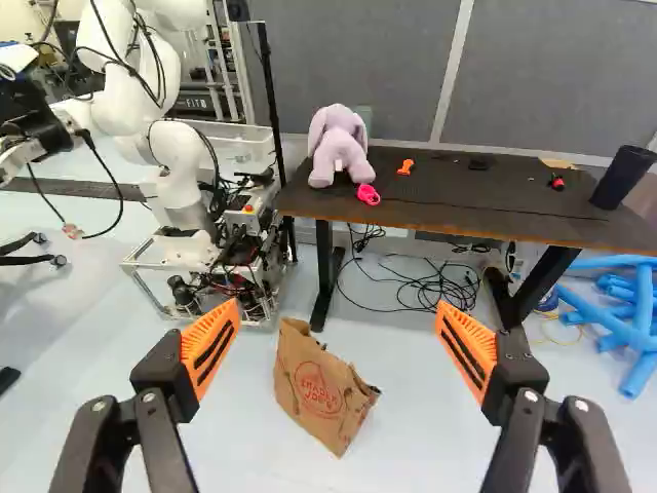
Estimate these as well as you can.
Point (78, 219) is how far from point (145, 344) (cm)? No need to be exact.
146 centimetres

Can you see the dark-topped table? Return a boolean.
True

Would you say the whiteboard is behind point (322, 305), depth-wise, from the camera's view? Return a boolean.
I don't see the whiteboard anywhere in the frame.

Locate the bag and estimate the distance from the camera (cm).
(320, 390), 76 centimetres

